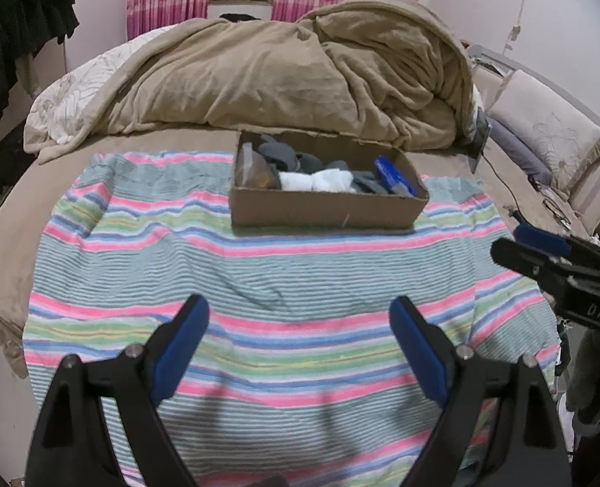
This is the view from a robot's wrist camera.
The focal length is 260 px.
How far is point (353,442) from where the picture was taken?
19.9 centimeters
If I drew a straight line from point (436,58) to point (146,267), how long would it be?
69.3 centimeters
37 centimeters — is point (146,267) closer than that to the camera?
yes
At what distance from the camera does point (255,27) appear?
52.6 centimeters
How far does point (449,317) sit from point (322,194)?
22.5 centimeters
